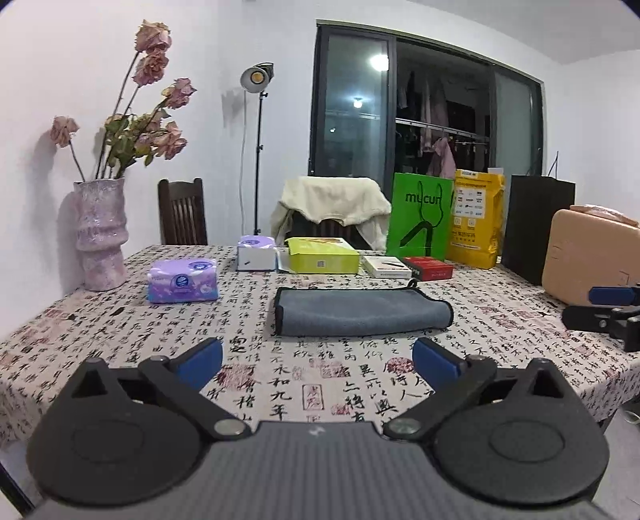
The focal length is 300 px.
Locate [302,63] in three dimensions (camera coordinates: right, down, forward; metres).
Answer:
(-0.122, -1.563, 1.911)

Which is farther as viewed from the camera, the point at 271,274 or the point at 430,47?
the point at 430,47

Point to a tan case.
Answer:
(588, 256)

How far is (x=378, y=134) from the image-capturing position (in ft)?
7.36

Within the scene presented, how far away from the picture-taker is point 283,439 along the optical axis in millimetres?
55

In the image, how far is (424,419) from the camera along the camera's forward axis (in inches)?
2.40

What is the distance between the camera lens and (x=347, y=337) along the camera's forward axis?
0.44m

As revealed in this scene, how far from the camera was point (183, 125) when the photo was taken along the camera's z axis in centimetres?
112.6

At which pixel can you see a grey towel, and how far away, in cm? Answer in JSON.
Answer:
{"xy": [360, 312], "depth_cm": 46.6}

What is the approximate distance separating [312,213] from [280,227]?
195mm

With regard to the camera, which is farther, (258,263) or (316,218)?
(316,218)

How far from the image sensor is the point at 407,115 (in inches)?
124.41

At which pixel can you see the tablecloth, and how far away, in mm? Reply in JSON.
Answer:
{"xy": [300, 384], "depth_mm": 329}

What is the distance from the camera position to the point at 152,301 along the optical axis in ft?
1.61

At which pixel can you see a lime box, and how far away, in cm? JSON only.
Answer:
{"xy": [324, 260], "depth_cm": 72.6}

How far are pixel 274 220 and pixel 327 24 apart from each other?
1.74 meters

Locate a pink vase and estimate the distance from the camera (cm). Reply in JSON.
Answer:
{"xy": [100, 236], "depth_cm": 49.3}

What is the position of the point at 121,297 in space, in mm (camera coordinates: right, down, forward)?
(-402, 63, 512)

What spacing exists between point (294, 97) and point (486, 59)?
1.87 metres

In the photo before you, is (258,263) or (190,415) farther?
(258,263)

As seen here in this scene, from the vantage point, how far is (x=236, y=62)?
5.861ft

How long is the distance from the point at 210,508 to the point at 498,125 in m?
3.06
